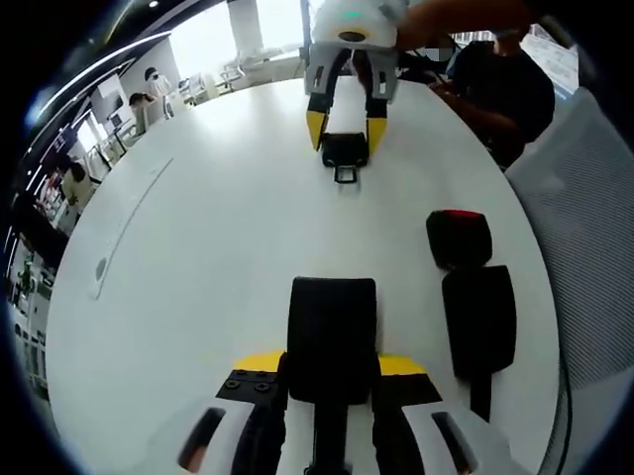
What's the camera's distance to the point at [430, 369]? Close to 10.9 centimetres.
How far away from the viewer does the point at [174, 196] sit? Close to 21.4 centimetres.
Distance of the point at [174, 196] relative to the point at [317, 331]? 25.1 centimetres or so.
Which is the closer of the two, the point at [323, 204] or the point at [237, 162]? That would be the point at [323, 204].
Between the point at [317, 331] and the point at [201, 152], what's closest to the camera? the point at [317, 331]
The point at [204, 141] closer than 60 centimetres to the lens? yes
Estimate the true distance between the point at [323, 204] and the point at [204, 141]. My estimate is 29.0 centimetres.
